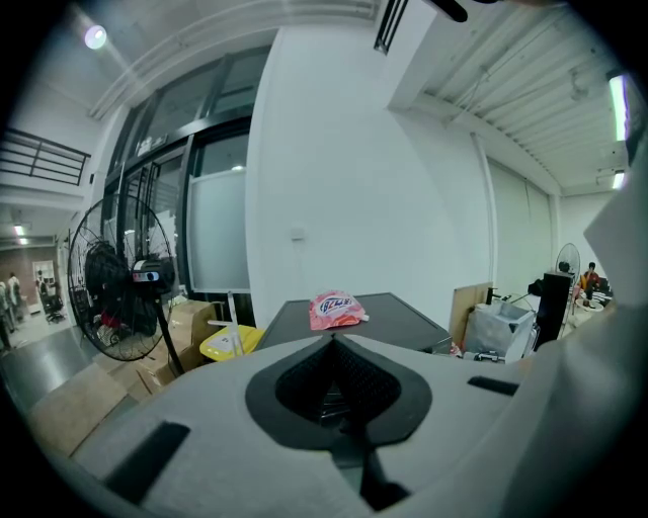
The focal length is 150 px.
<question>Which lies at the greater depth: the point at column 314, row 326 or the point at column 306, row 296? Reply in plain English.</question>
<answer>The point at column 306, row 296 is more distant.</answer>
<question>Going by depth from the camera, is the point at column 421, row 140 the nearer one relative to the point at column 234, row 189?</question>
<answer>Yes</answer>
